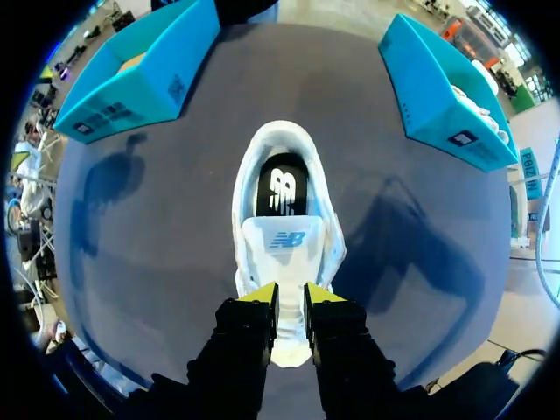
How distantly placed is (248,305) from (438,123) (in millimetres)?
341

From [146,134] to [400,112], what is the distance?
1.584 feet

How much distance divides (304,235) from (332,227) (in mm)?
26

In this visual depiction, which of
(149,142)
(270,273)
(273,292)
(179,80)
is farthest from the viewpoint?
(149,142)

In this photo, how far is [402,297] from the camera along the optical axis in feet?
0.831

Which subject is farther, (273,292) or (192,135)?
(192,135)

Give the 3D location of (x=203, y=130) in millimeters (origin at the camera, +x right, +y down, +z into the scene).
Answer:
(-139, -132, 243)

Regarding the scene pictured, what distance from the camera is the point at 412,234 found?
0.855 feet

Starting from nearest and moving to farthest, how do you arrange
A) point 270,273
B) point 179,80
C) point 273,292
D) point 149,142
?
point 273,292
point 270,273
point 179,80
point 149,142

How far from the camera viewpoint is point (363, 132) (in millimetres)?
263

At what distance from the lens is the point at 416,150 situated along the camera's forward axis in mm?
272

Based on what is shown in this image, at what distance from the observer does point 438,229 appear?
26.7 centimetres

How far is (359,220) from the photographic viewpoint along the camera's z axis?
0.254 m

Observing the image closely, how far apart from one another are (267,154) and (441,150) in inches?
14.48

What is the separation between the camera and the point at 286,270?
0.451 feet

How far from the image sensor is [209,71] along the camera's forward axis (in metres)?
0.249

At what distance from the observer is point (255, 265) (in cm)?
13.6

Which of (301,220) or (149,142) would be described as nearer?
(301,220)

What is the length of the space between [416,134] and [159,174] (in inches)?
17.43

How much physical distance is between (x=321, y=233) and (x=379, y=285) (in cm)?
18.3

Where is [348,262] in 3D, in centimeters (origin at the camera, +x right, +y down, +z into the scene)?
(8.1, 6.7, 24.9)

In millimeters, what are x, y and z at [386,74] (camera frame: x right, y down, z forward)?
(209, -312, 280)
